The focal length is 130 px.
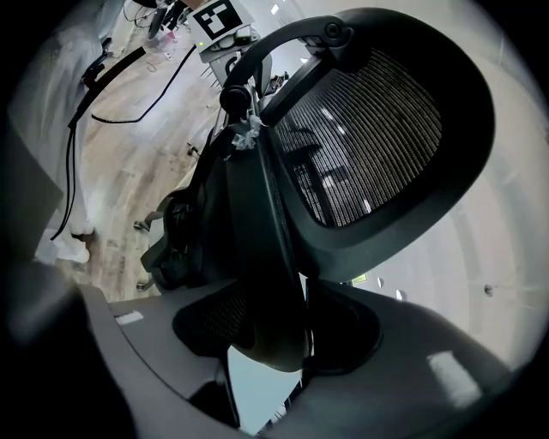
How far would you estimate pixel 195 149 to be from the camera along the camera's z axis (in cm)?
116.7

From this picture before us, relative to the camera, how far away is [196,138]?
3.720 feet

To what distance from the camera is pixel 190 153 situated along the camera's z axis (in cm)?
116.9

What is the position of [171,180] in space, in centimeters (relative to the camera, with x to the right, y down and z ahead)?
(-90.3, -32.6, 92.8)

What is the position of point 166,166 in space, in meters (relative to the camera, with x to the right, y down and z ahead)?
(-0.961, -0.455, 0.910)

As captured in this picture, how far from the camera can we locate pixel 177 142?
1053 mm

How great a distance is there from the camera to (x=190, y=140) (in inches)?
45.13

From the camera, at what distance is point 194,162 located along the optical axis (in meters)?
1.202

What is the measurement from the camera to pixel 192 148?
45.61 inches

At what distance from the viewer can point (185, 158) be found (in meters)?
1.111

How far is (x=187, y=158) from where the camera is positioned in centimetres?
113.1
